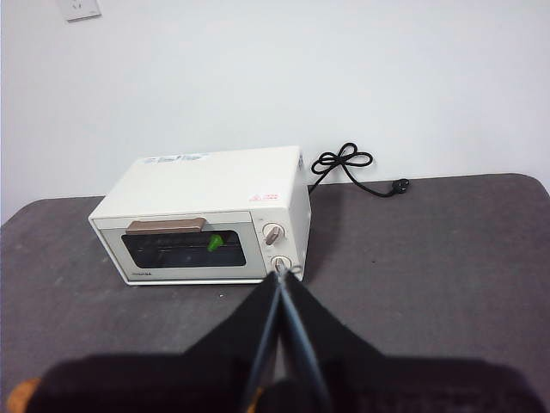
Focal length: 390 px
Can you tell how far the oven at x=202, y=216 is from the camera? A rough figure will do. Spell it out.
Sixty-five centimetres
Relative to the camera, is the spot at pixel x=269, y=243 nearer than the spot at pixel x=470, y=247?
Yep
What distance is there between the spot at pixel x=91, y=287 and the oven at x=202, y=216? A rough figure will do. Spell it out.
Thirty-six centimetres
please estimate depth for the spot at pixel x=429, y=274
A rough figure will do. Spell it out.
Seventy-three centimetres
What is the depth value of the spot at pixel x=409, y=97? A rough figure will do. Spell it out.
Eighty-seven centimetres
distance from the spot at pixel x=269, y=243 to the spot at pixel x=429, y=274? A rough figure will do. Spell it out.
Thirty-one centimetres
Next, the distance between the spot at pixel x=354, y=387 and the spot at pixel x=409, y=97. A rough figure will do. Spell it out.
Ninety centimetres
